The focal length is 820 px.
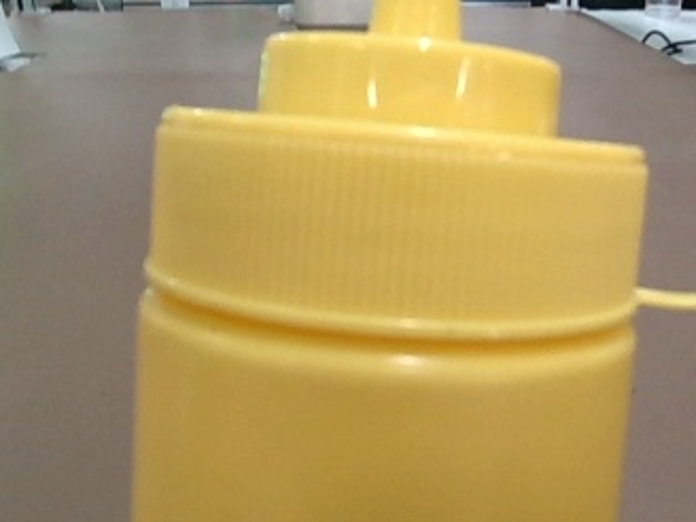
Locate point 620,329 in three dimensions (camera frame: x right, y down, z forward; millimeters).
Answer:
(32, 8, 93)

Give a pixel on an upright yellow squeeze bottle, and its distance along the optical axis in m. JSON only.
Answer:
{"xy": [395, 366], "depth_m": 0.081}

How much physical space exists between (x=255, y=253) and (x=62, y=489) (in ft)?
0.84

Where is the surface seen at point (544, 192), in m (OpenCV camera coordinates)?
(0.020, -0.007, 0.082)

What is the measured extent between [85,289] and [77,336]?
0.186ft

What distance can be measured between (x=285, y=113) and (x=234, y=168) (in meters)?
0.01

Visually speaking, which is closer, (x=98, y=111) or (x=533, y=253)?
(x=533, y=253)

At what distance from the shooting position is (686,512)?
0.893ft

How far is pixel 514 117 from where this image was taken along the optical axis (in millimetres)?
90

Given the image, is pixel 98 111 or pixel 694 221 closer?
pixel 694 221

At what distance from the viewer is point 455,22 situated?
0.10 m

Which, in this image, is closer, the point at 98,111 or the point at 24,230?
the point at 24,230

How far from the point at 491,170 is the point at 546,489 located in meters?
0.04

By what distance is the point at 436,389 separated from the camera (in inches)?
3.19

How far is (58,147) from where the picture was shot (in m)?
0.76

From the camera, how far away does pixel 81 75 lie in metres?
1.09

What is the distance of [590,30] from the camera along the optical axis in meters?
1.41

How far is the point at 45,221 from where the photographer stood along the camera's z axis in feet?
1.90
